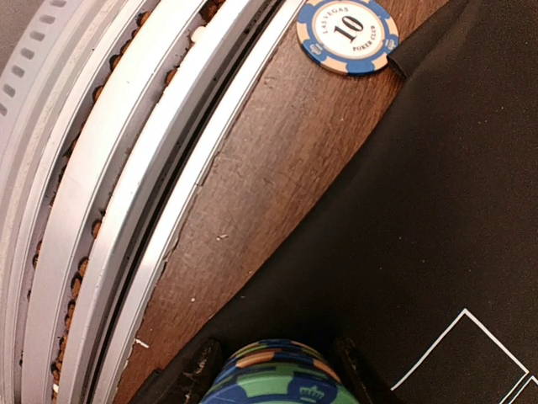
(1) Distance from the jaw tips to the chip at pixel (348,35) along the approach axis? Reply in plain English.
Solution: 4.5 centimeters or so.
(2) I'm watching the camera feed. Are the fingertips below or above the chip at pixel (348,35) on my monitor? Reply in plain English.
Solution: The fingertips appear below the chip at pixel (348,35) in the picture.
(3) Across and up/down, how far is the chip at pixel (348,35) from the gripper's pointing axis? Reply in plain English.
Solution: To line the gripper up with the chip at pixel (348,35) in its own frame, it should move 2.6 centimeters right and 10.6 centimeters up.
